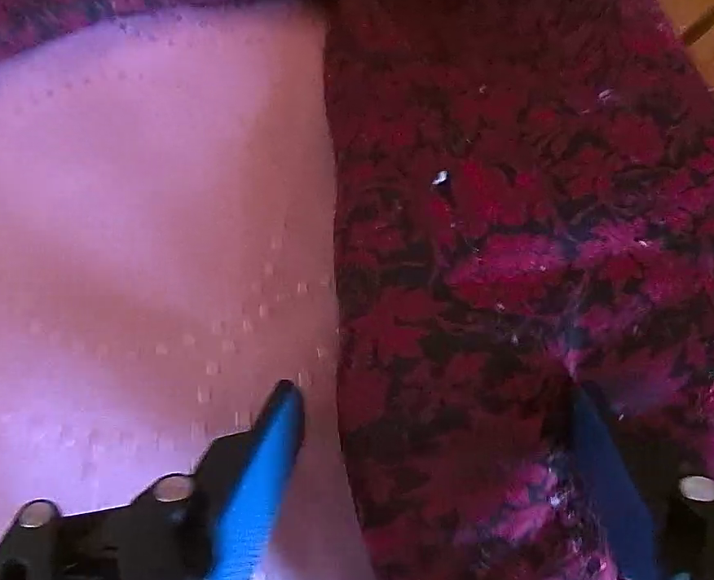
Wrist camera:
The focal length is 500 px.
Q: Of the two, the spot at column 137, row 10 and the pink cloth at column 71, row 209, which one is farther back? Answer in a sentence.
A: Of the spot at column 137, row 10 and the pink cloth at column 71, row 209, the one sitting further away is the spot at column 137, row 10.
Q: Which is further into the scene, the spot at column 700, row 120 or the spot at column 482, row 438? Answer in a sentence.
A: Between the spot at column 700, row 120 and the spot at column 482, row 438, the more distant from the lens is the spot at column 700, row 120.
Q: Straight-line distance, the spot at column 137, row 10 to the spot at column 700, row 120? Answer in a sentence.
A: distance from the spot at column 137, row 10 to the spot at column 700, row 120 is roughly 201mm
